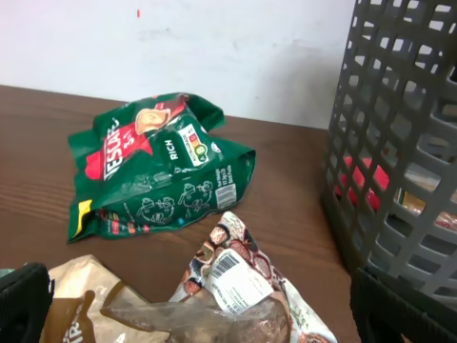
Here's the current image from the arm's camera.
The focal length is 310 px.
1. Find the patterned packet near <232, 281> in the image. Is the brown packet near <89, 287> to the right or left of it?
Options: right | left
left
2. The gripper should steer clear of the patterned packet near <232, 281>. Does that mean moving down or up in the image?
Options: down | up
up
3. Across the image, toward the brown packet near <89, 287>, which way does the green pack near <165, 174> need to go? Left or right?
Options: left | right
left
